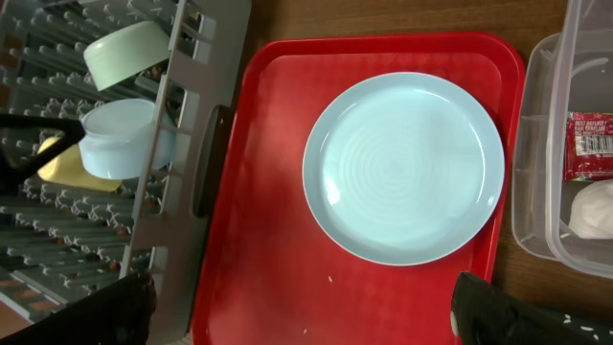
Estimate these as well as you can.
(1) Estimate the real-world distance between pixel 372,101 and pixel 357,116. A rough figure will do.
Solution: 2 cm
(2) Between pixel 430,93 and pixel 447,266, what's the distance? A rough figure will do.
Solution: 16 cm
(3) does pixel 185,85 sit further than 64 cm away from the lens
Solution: no
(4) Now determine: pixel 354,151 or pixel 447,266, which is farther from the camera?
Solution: pixel 354,151
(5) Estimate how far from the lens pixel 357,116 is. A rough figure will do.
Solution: 33 cm
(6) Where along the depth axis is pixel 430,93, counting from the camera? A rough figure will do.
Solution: 30 cm
